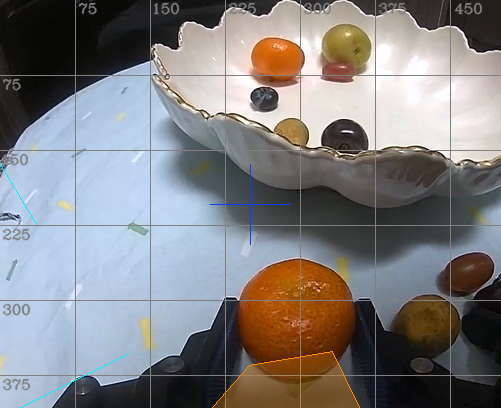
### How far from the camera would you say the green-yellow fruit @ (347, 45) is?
About 0.252 m.

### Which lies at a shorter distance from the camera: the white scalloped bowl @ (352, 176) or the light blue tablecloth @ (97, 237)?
The white scalloped bowl.

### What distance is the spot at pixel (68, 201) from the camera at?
About 0.191 m.

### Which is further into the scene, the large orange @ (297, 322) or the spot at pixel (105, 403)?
The large orange @ (297, 322).

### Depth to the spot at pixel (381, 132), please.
About 0.206 m.

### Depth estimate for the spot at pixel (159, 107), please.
About 0.270 m.

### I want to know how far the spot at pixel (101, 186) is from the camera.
About 0.198 m.

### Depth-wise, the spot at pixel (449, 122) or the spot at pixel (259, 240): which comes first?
The spot at pixel (259, 240).

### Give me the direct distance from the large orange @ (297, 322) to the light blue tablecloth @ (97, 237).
About 0.129 m.

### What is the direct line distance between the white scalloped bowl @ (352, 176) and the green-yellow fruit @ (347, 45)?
About 0.201 m.

